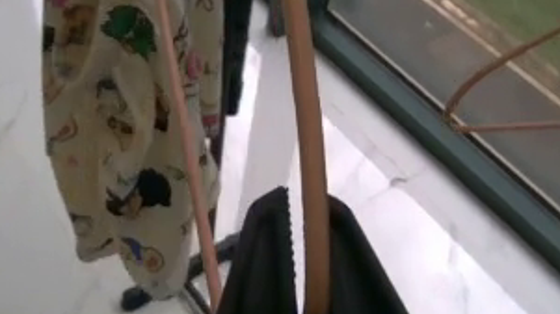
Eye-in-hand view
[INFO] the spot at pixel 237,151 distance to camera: 61.8 in.
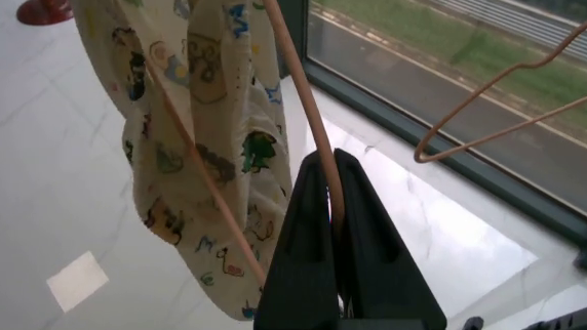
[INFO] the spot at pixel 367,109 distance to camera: 60.3 in.
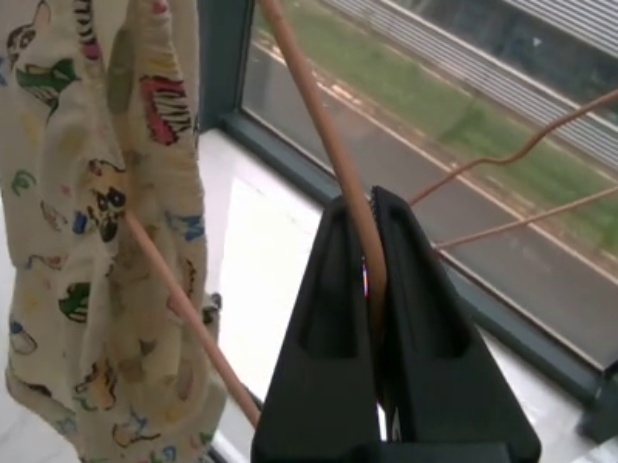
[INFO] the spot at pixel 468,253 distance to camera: 57.1 in.
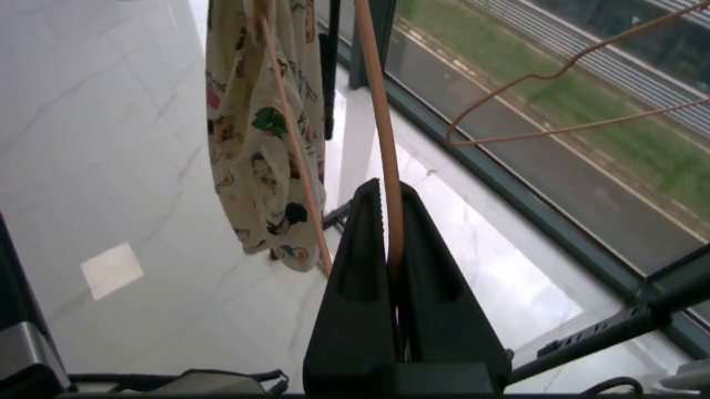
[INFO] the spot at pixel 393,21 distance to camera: 64.3 in.
